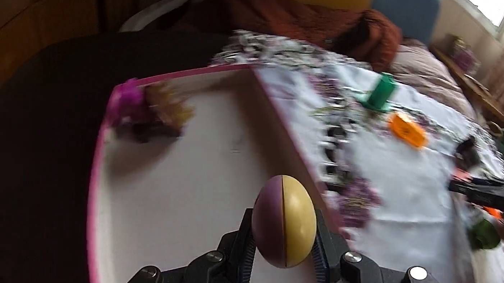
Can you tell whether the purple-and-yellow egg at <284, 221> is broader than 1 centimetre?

yes

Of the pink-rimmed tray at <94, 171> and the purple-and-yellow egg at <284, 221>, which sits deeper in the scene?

the pink-rimmed tray

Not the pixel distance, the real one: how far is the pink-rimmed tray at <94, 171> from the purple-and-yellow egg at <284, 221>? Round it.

18 centimetres

